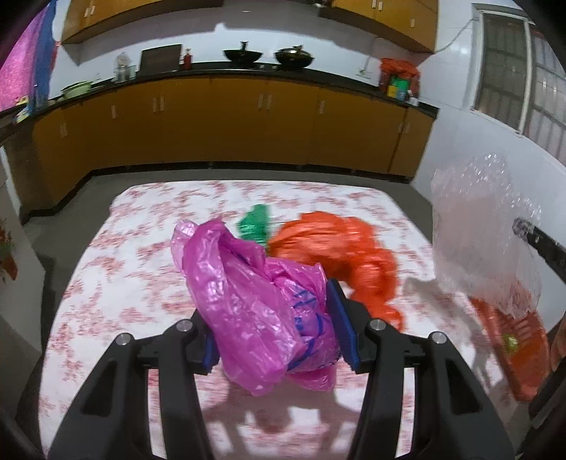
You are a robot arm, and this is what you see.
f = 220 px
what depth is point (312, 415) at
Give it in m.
roughly 0.13m
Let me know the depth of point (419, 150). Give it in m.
roughly 1.65m
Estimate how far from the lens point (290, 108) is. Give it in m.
roughly 1.35m
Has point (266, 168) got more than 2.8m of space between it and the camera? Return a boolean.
false
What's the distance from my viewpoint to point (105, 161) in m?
roughly 1.28m
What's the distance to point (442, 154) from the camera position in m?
roughly 1.45m
